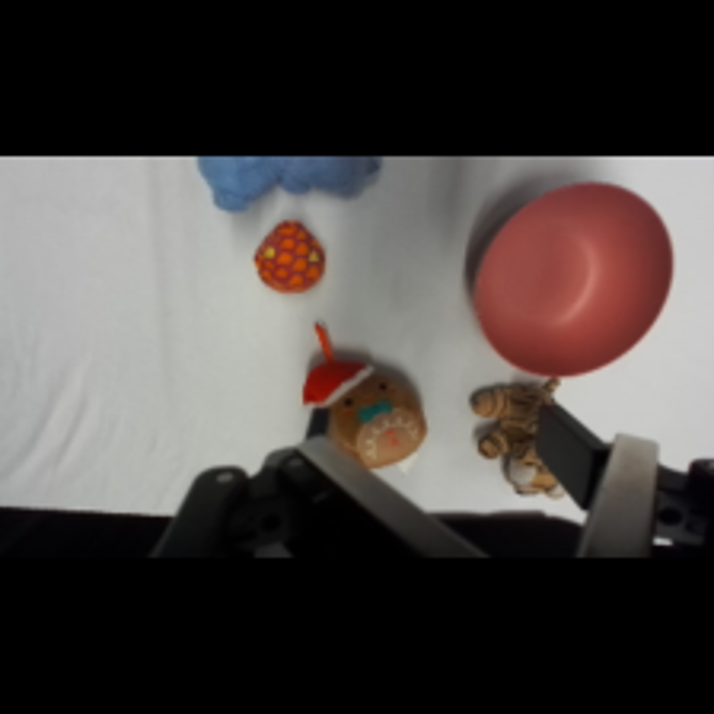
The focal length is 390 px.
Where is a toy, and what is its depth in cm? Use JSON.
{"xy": [291, 259], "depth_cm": 34.9}
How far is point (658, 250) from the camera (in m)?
0.337
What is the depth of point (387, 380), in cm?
40.2
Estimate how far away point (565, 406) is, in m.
0.450
